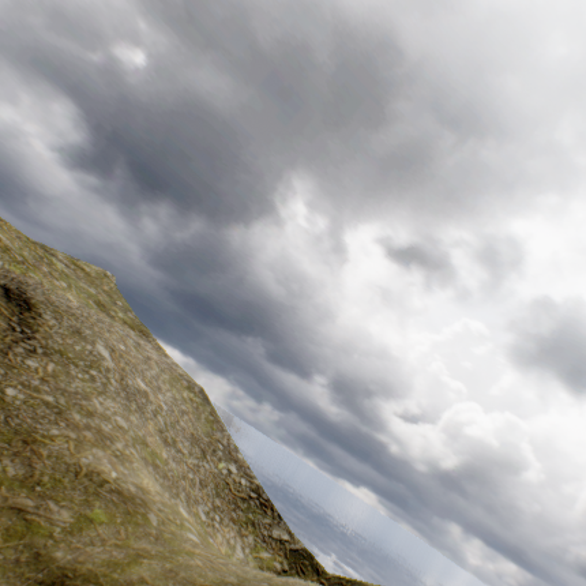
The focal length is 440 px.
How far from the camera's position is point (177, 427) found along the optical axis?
4149 centimetres

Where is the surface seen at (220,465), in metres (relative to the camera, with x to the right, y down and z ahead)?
(-6.97, 17.22, 43.65)

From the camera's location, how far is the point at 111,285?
229ft

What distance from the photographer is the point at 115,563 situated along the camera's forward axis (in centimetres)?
1745

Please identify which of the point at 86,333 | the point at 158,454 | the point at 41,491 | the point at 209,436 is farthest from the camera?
the point at 209,436

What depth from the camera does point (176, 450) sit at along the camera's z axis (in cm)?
3824

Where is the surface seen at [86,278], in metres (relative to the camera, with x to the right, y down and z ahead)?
(-28.32, -1.69, 65.07)

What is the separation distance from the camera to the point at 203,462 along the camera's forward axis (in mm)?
41218

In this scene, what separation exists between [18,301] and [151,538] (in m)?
22.9

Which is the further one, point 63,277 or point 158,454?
point 63,277

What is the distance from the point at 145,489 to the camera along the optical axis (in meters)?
24.9

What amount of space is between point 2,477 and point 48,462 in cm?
230

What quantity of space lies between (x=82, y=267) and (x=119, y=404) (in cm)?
4019

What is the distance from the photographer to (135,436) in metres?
31.5

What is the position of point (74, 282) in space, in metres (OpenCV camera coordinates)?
(-25.96, -0.97, 56.43)

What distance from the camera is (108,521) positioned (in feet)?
66.1

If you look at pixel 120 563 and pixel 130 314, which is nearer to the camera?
pixel 120 563

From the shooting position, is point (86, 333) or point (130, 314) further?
point (130, 314)

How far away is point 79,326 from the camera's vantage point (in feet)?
122

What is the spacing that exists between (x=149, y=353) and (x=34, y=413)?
27.4m

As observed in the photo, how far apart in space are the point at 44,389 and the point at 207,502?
17.3 meters

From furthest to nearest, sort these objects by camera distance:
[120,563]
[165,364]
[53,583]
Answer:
[165,364]
[120,563]
[53,583]

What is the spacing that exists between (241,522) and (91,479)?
21180 mm
